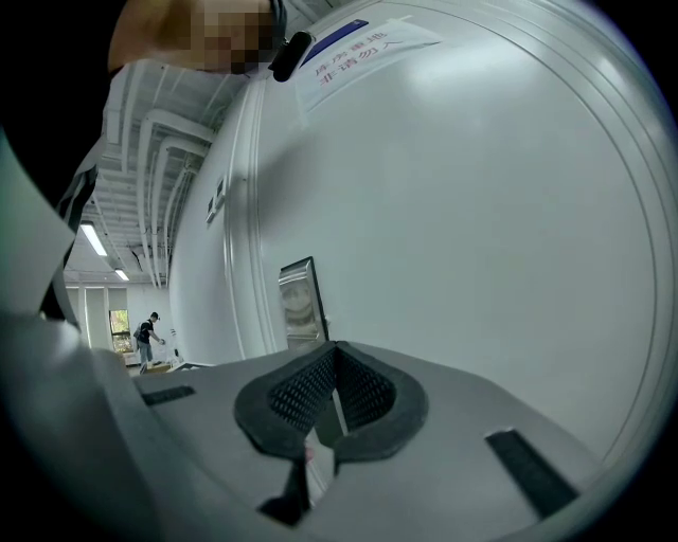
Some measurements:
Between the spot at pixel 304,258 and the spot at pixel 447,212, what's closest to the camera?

The spot at pixel 447,212.

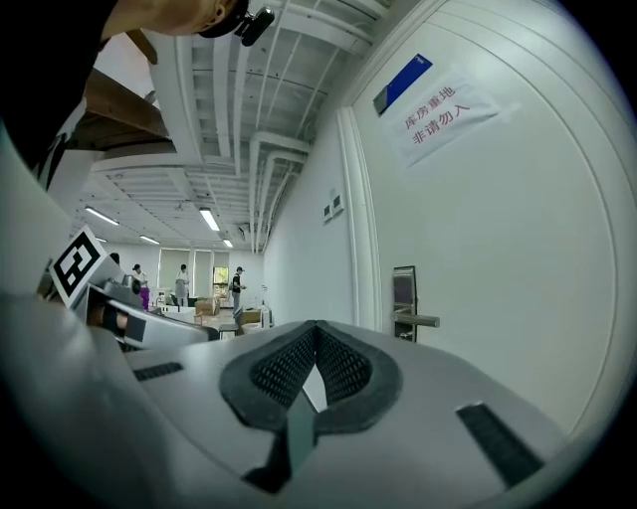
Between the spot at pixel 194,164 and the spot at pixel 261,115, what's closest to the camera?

The spot at pixel 261,115.

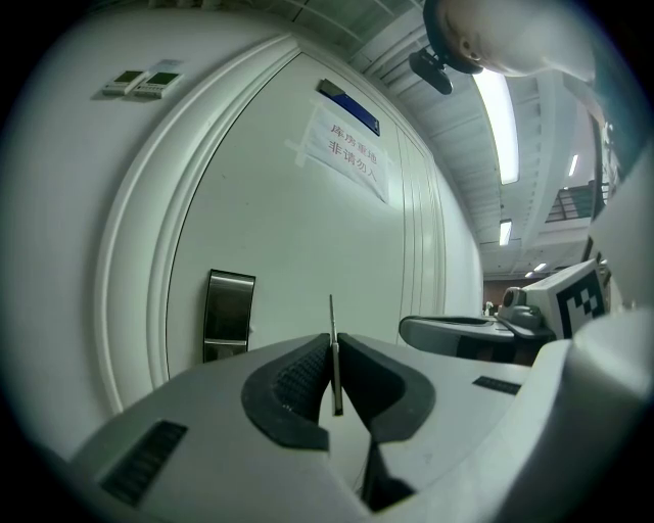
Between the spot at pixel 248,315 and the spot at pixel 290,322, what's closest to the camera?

The spot at pixel 248,315.

